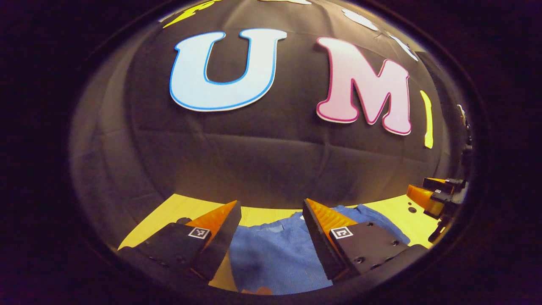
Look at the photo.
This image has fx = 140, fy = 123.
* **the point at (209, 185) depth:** 38.0 cm
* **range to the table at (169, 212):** 32.8 cm
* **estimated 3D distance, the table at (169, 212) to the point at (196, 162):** 24.0 cm
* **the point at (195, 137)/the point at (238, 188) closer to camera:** the point at (195, 137)
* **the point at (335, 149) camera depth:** 32.9 cm
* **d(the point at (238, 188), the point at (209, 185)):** 9.3 cm
